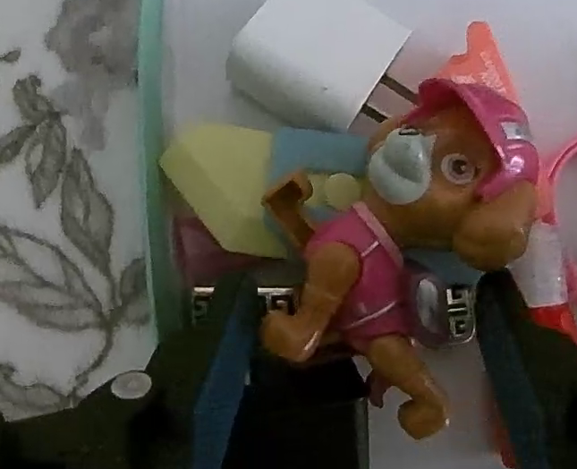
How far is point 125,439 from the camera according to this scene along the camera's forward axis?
0.245 ft

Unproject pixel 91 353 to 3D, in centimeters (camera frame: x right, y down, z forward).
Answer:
(-6.0, 3.8, 15.9)

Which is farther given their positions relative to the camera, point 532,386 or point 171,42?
point 171,42

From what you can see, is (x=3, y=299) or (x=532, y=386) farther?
(x=3, y=299)

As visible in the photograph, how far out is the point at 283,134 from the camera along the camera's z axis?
0.483ft

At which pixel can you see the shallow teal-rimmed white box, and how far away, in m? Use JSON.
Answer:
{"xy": [154, 26], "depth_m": 0.152}

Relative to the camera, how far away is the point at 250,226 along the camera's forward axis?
0.14 meters

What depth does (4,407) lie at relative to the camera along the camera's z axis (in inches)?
5.99

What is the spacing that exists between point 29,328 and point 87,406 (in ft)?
0.29

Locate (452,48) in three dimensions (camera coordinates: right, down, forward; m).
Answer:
(0.059, -0.067, 0.185)

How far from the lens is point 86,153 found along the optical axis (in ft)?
0.56

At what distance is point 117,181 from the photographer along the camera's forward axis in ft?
0.56

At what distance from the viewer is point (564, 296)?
5.69 inches

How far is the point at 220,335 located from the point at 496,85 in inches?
4.42

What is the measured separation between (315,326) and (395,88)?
0.276 ft

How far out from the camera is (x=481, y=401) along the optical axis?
0.535 feet

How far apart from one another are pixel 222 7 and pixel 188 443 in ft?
0.49
